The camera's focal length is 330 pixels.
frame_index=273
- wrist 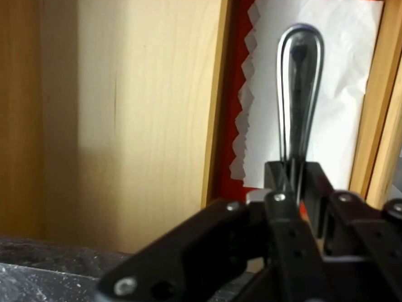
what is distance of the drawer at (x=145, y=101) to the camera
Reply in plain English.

Roughly 377 millimetres from the viewpoint.

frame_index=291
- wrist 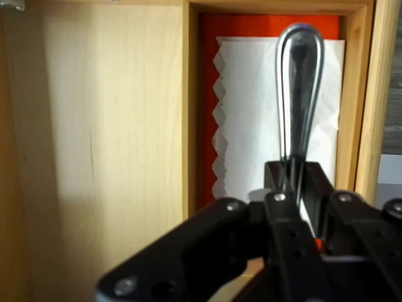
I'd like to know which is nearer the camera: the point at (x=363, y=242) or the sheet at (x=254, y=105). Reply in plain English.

Looks like the point at (x=363, y=242).

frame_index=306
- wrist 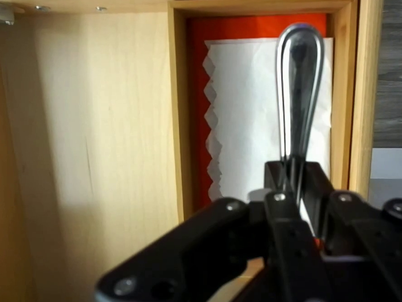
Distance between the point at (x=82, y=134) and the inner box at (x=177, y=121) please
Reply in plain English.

About 141 millimetres.

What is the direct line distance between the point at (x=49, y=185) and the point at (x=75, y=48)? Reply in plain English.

Best guess: 157 millimetres.

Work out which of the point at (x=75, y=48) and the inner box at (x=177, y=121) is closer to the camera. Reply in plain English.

The inner box at (x=177, y=121) sits closer.

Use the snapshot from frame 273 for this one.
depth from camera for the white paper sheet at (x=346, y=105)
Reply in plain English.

323 millimetres.

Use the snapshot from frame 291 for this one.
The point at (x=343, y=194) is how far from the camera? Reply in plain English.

Estimated at 126 millimetres.

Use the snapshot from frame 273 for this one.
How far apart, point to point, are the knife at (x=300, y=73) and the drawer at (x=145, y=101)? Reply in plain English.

About 253 millimetres.

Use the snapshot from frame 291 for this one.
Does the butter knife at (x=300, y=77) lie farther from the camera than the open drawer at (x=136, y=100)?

no

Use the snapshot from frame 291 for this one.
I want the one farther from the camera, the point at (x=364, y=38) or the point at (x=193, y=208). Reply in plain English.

The point at (x=193, y=208).

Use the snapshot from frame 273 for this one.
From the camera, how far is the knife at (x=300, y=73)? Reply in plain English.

Estimated at 148 millimetres.

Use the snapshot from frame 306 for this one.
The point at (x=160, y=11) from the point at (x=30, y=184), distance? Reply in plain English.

The distance is about 244 millimetres.

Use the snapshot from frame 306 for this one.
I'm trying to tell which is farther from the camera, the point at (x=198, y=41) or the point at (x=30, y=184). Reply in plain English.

That's the point at (x=30, y=184).

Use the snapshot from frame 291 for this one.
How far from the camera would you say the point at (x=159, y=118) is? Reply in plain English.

About 364 millimetres from the camera.

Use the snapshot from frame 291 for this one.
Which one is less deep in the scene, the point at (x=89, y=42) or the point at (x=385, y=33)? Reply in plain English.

Should be the point at (x=385, y=33).

